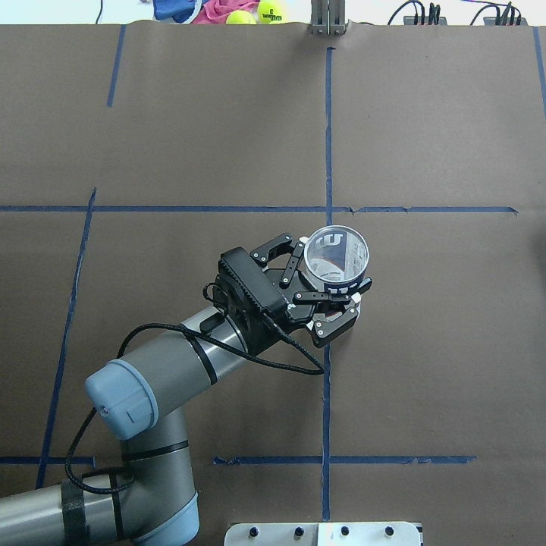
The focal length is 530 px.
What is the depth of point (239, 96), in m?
0.979
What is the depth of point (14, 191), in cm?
90.0
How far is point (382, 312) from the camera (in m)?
0.834
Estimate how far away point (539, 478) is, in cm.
75.2
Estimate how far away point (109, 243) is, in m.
0.869
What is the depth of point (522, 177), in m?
0.929
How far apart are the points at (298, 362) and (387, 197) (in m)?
0.315
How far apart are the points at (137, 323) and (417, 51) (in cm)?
71.5
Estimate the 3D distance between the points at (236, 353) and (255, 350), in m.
0.020
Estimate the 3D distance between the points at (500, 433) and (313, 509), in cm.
28.9
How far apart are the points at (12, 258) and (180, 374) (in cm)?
51.1
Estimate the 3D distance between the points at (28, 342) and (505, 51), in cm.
98.3
